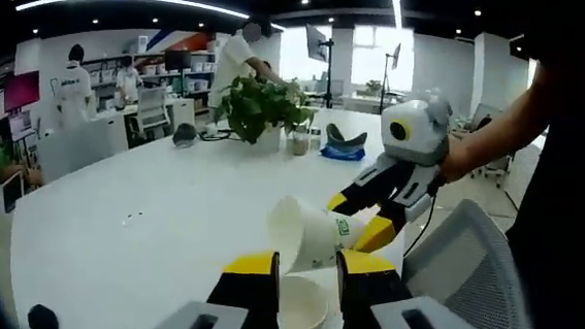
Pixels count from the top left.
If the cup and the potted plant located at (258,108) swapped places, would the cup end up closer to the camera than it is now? No.
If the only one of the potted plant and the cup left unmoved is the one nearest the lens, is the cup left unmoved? Yes.
